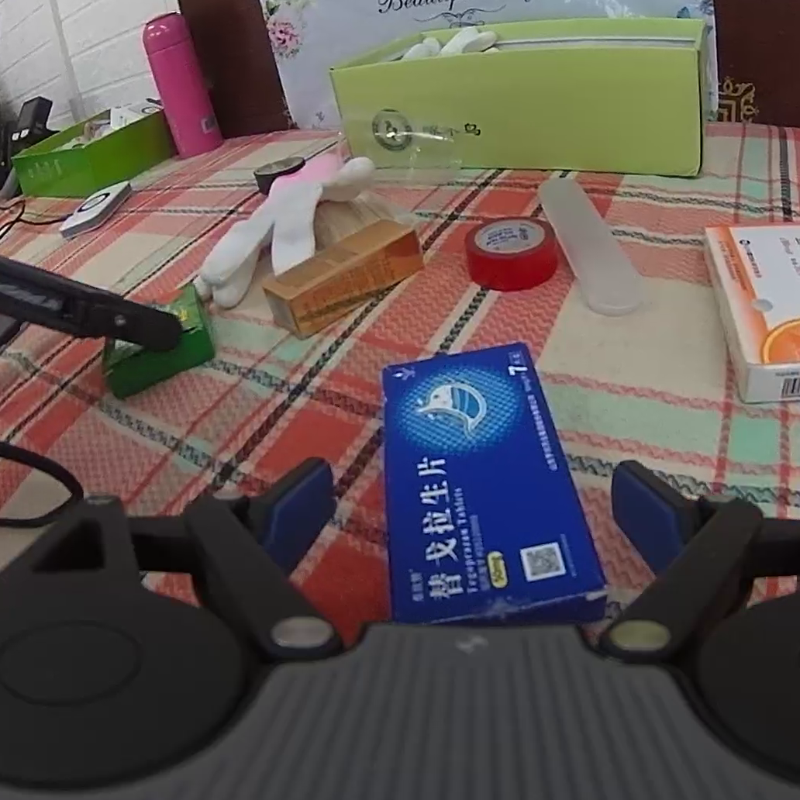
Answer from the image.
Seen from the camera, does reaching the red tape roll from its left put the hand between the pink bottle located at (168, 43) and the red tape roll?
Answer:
Yes.
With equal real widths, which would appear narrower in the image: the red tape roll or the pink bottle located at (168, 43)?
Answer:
The pink bottle.
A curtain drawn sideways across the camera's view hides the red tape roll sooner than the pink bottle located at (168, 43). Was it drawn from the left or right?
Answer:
Right.
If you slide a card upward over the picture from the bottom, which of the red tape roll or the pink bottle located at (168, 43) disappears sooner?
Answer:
The red tape roll.
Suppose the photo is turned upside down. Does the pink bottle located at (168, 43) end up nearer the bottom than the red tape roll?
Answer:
Yes.
